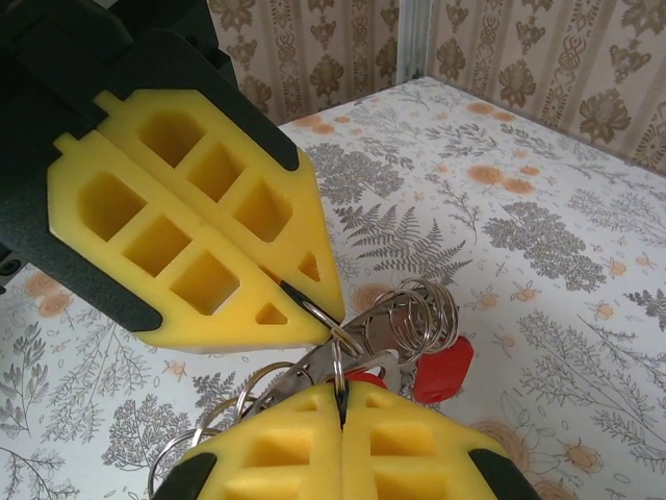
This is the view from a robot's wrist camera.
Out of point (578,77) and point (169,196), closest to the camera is point (169,196).
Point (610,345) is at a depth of 0.32 m.
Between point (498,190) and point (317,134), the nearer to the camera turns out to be point (498,190).
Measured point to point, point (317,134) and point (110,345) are 0.39 m apart.
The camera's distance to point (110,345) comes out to 0.34 m.
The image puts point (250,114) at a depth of 0.08 m.
